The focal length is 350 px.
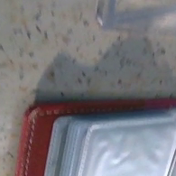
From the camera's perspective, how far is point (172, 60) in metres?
0.167

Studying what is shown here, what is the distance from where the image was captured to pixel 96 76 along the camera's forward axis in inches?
5.86

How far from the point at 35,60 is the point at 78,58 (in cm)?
1.8

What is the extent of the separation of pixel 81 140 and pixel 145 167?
0.145ft

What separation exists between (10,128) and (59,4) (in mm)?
51

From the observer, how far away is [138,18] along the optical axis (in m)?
0.148

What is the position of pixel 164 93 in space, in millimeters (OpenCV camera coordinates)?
(39, 3, 173)

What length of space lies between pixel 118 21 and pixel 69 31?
22 mm

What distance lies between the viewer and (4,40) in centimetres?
12.5

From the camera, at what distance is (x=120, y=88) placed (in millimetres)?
158

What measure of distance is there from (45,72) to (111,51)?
1.16 inches

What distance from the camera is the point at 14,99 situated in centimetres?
13.6

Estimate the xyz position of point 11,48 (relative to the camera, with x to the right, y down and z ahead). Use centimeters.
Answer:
(-2.6, -1.4, 12.7)

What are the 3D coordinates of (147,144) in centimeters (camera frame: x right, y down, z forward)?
(2.8, 2.7, 16.2)

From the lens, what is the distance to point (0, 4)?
0.120 meters

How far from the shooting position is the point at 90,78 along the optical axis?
14.8cm

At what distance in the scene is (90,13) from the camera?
0.137 m
